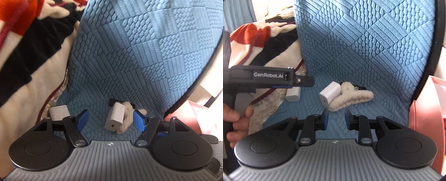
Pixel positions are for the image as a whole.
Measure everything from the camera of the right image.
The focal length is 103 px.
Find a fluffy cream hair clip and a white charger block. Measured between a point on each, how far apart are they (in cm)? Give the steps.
Fluffy cream hair clip: at (352, 97), depth ≈ 25.0 cm
White charger block: at (330, 93), depth ≈ 24.7 cm
Offset across the image ≈ 5.6 cm
Depth offset = 25.0 - 24.7 = 0.3 cm
Straight-line distance = √(offset across the image² + depth offset²) = √(5.6² + 0.3²) = 5.6 cm
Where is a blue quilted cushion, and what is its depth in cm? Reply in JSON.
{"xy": [362, 48], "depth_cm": 23.2}
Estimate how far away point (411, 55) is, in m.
0.172
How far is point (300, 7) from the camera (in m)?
0.215
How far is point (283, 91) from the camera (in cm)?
29.8
